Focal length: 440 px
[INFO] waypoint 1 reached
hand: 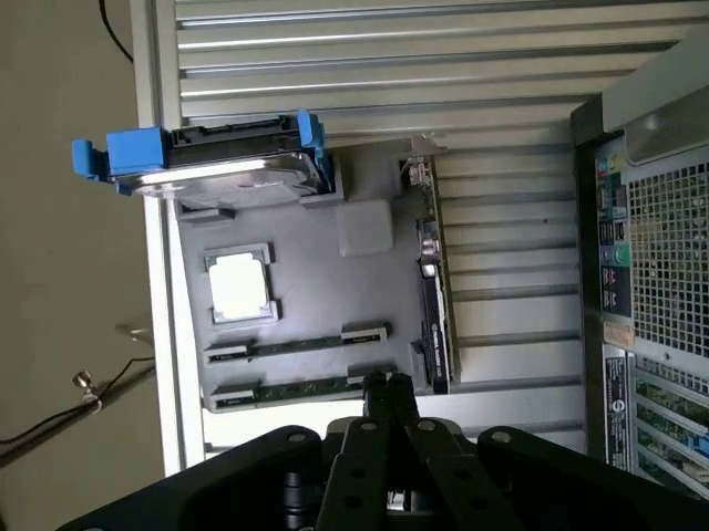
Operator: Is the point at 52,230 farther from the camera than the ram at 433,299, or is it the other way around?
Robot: the point at 52,230
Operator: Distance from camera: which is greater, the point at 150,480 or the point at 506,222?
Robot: the point at 150,480
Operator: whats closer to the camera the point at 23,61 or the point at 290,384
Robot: the point at 290,384
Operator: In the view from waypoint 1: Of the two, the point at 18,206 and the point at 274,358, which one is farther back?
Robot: the point at 18,206
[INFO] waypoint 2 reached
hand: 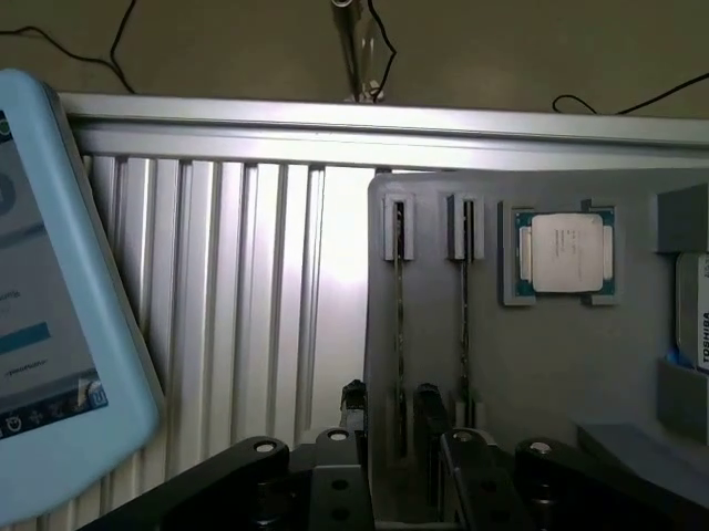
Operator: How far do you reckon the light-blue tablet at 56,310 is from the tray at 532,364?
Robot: 25.9 centimetres
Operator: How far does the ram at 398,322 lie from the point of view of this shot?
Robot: 24.7 centimetres
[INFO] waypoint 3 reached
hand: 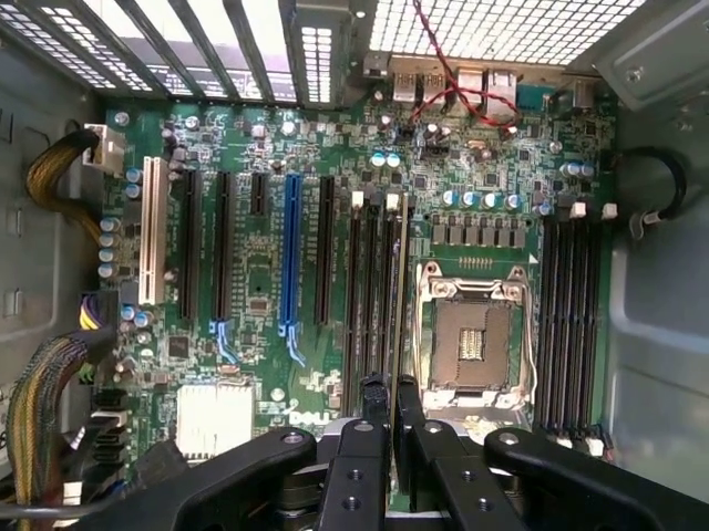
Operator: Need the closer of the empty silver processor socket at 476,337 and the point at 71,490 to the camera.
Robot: the point at 71,490
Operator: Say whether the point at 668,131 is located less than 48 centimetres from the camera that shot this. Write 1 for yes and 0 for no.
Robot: 1
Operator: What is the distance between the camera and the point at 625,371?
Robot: 26.7 centimetres
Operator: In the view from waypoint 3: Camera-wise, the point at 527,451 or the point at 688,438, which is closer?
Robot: the point at 527,451
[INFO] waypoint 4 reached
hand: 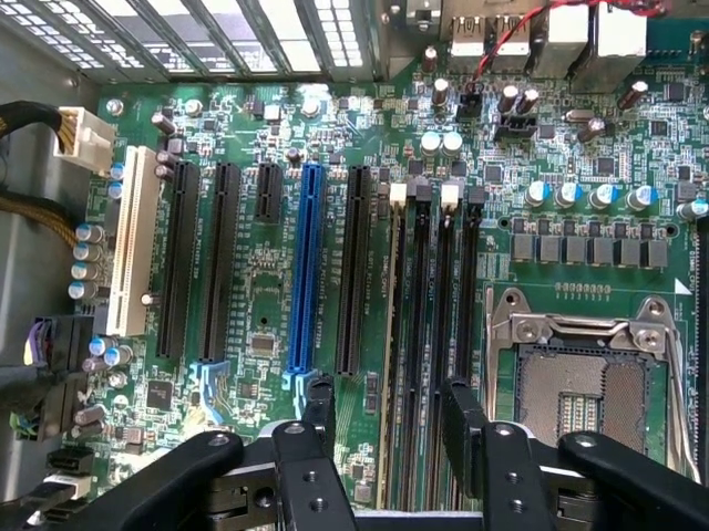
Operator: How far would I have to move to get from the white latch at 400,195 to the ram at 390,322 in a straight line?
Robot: 5.3 centimetres
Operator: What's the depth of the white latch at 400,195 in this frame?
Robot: 17.5 centimetres
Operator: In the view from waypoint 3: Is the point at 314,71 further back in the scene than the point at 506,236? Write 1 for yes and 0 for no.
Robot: 0
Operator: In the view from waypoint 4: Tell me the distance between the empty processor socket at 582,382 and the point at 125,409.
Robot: 20.3 centimetres
